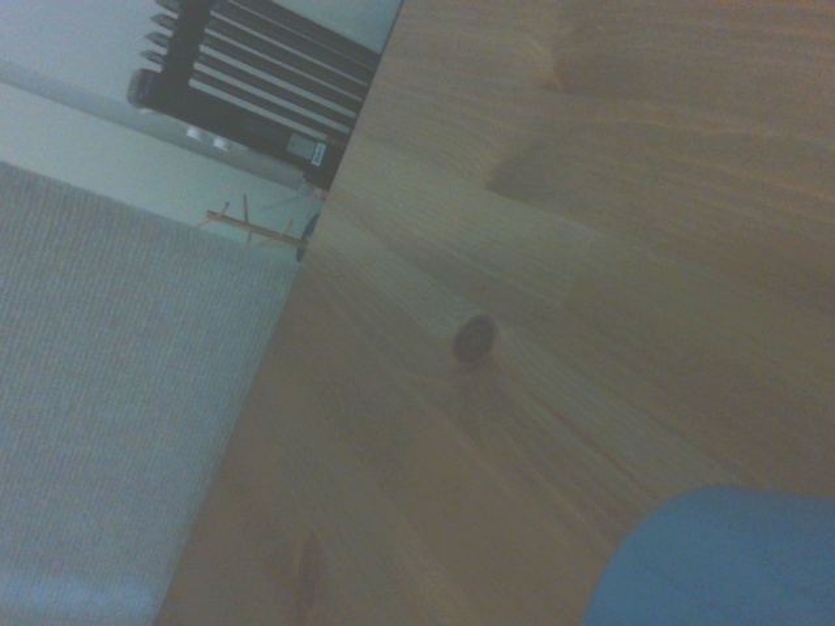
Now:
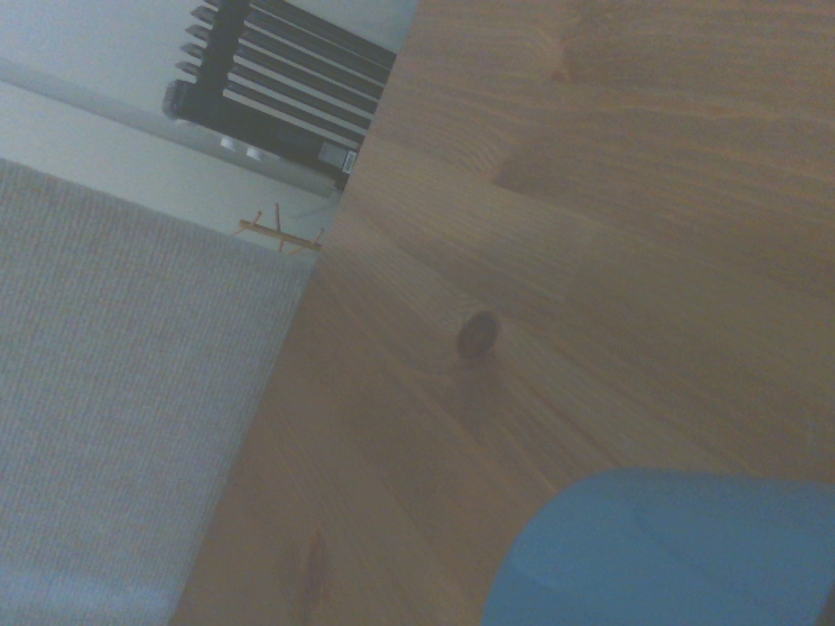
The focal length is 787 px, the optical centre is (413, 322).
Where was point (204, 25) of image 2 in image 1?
[169, 14]
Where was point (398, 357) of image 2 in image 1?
[390, 358]
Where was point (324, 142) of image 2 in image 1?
[292, 134]
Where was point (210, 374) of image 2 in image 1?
[194, 373]
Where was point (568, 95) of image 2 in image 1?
[562, 104]
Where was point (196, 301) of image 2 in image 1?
[180, 300]
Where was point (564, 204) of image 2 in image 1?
[559, 211]
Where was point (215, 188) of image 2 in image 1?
[180, 178]
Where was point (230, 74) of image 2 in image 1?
[196, 64]
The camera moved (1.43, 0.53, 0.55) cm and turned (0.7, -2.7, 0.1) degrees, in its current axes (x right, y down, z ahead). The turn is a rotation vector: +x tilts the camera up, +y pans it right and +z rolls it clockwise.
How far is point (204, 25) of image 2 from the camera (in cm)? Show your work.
Match in image 1: (169, 14)
Lens distortion: small
Without the rotation = (169, 14) rotated by (-0.7, 2.7, -0.1) degrees = (210, 29)
Shift in x = 210 - 204 = 6 px, too small to triangulate
Estimated depth: about 154.8 cm
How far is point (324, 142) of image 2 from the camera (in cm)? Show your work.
Match in image 1: (292, 134)
Lens distortion: small
Without the rotation = (292, 134) rotated by (-0.7, 2.7, -0.1) degrees = (330, 145)
Shift in x = 330 - 324 = 6 px, too small to triangulate
Estimated depth: about 160.0 cm
